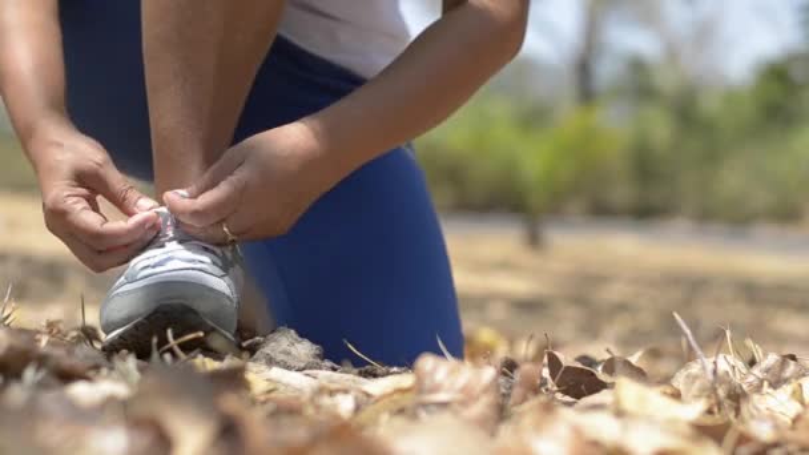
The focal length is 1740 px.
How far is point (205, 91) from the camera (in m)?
1.300
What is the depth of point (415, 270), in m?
1.738
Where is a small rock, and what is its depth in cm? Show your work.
Location: (290, 353)
Edge pixels: (260, 346), (335, 365)
Size in pixels = √((335 − 260)² + (365 − 346)²) = 77 px
True size ≈ 5.6 cm
Depth = focal length × true size ÷ size in pixels = 1740 × 5.6 ÷ 77 = 126.5 cm
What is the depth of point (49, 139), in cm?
128.2
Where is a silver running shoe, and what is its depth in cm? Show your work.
Location: (173, 292)
Edge pixels: (101, 329), (240, 257)
Size in pixels = √((240 − 101)² + (329 − 257)²) = 157 px
True size ≈ 10.9 cm
Depth = focal length × true size ÷ size in pixels = 1740 × 10.9 ÷ 157 = 120.8 cm
